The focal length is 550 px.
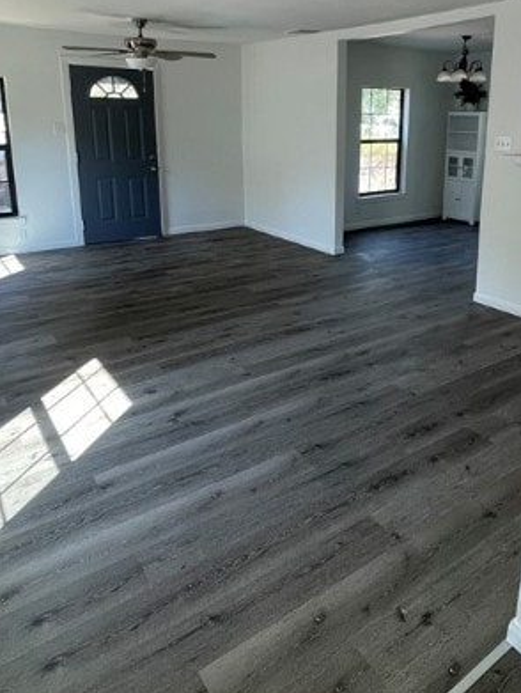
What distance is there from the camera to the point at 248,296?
4.91 m

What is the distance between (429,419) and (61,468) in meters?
1.79

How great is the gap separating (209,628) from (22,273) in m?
4.63

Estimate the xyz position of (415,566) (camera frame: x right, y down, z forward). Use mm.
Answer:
(576, 763, 2105)

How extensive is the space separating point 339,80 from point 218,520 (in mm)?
4563

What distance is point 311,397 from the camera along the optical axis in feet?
10.6

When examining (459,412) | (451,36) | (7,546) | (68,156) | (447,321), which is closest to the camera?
(7,546)

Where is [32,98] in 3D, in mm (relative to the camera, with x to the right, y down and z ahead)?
(-2402, -2693, 5896)

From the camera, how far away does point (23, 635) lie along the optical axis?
2.03m

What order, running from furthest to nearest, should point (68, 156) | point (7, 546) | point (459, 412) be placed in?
point (68, 156), point (459, 412), point (7, 546)

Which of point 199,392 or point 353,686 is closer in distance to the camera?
point 353,686

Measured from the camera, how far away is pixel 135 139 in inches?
255

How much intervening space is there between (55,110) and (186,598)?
561cm

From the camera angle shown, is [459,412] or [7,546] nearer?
[7,546]

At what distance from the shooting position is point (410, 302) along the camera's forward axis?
4.58 m

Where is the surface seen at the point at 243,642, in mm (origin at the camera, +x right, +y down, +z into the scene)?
(-27, 873, 1917)

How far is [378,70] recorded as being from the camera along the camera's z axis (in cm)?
650

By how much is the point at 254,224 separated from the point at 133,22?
3.01 metres

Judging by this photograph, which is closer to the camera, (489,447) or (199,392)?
(489,447)

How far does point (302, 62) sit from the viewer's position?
5.70 m

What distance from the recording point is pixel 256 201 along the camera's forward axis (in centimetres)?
720

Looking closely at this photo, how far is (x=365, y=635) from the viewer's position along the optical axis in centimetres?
189

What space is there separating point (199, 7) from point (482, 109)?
14.6ft
